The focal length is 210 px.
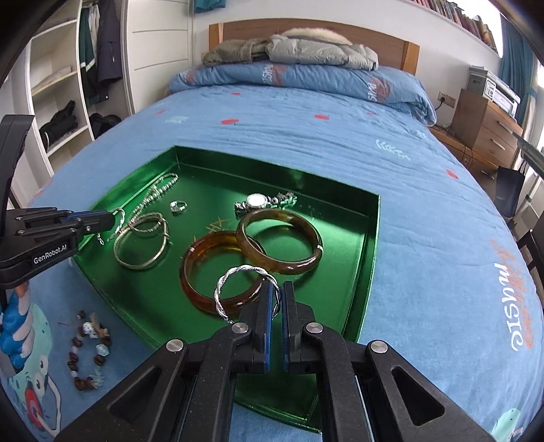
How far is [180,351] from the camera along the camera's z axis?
0.061 m

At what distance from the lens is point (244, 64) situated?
856mm

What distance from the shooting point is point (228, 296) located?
157 millimetres

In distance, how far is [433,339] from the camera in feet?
0.421

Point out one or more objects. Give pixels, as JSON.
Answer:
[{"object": "wooden headboard", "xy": [340, 28]}]

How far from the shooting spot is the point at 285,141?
0.366 metres

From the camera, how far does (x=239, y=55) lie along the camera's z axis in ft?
2.671

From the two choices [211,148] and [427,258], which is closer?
[427,258]

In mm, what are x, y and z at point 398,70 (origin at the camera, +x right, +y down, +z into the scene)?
(746, -991, 834)

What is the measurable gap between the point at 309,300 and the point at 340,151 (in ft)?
0.983

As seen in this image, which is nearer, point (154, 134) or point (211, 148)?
point (211, 148)

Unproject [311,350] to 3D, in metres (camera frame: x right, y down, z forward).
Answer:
(0.013, 0.045, 0.070)

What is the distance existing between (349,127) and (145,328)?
570 mm

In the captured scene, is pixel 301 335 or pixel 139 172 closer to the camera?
pixel 301 335

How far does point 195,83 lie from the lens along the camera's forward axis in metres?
0.916

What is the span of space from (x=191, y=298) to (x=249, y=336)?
0.089 m

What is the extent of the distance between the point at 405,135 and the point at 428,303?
0.593 metres

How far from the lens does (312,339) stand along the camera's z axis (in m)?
0.073
